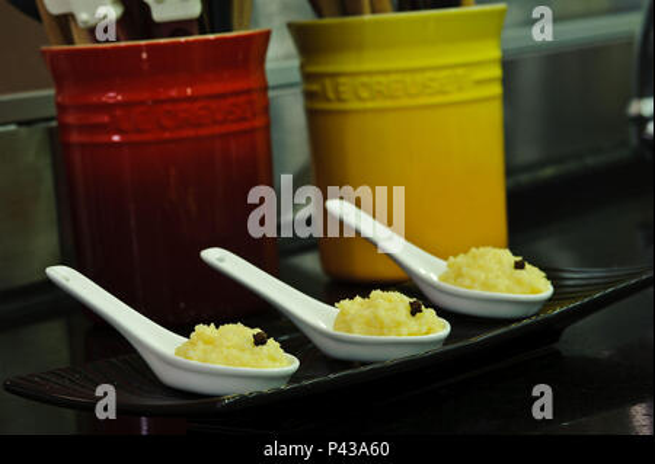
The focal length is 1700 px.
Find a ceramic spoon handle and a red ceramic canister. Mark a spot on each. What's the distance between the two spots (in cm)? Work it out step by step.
Ceramic spoon handle: at (271, 288), depth ≈ 90.1 cm
Red ceramic canister: at (166, 168), depth ≈ 98.9 cm
Difference across the image ≈ 9.3 cm
Depth difference = 98.9 - 90.1 = 8.8 cm
Total distance = √(difference across the image² + depth difference²) = √(9.3² + 8.8²) = 12.8 cm
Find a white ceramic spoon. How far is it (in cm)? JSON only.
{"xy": [168, 342], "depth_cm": 85.9}
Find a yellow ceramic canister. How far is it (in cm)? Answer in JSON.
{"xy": [409, 127], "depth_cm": 106.2}
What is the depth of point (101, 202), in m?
0.997
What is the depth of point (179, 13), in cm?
97.0
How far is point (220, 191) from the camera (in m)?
1.005
